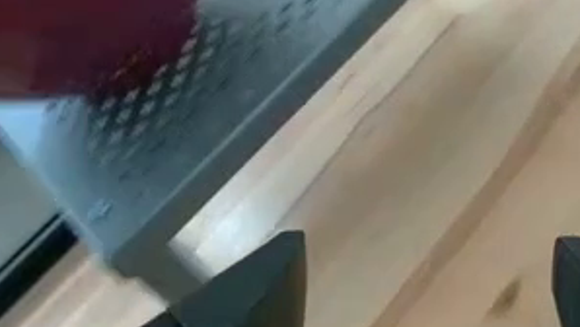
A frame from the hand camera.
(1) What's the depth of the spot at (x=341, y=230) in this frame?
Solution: Around 34.1 cm
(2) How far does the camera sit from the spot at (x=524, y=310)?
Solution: Around 26.3 cm
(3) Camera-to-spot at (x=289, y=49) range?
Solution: Around 22.5 cm
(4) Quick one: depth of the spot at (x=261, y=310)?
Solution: Around 8.0 cm
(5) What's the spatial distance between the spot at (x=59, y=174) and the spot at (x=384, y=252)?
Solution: Around 15.7 cm
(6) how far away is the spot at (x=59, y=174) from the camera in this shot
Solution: Around 24.2 cm
